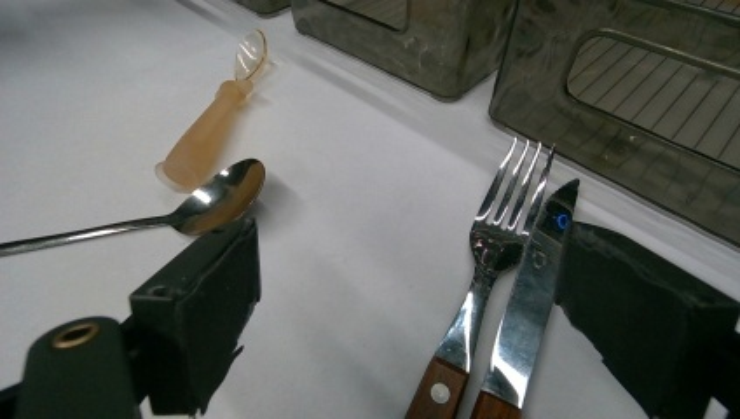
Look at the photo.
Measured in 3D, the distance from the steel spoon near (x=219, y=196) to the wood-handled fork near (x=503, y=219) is 0.12 meters.
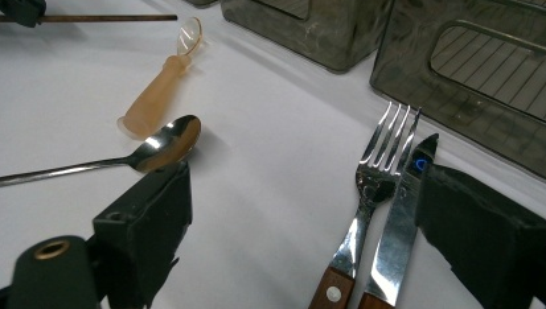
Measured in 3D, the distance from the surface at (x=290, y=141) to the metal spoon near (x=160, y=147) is 0.08 meters.
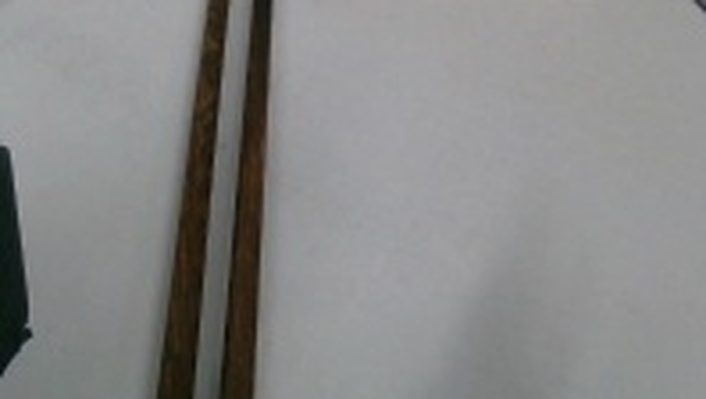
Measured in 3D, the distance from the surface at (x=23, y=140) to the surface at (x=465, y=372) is 0.10 meters.
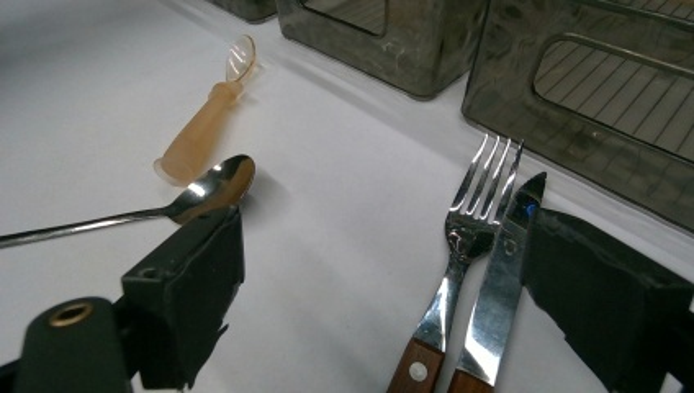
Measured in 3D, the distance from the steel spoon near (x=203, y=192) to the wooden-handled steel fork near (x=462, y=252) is 0.12 meters.
